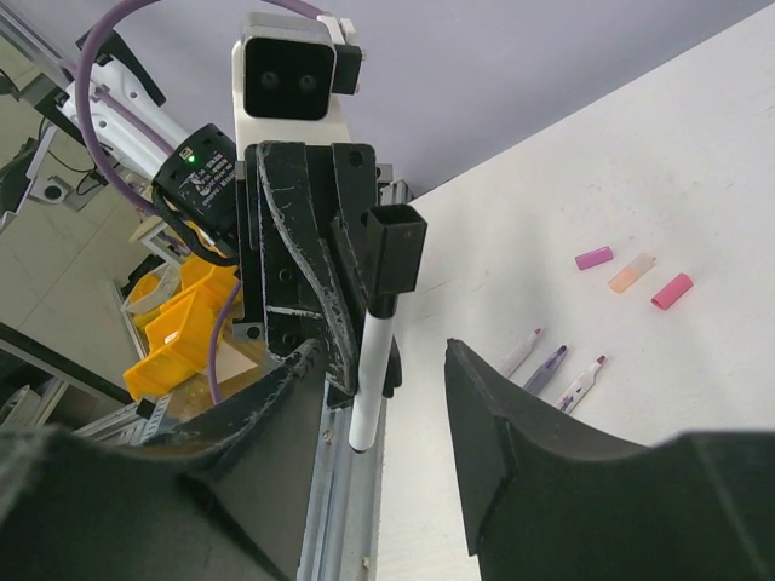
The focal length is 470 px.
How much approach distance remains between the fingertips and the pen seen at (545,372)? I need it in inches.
Roughly 4.4 in ahead of the tips.
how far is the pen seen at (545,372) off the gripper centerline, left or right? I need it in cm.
Just about 12.7 cm right.
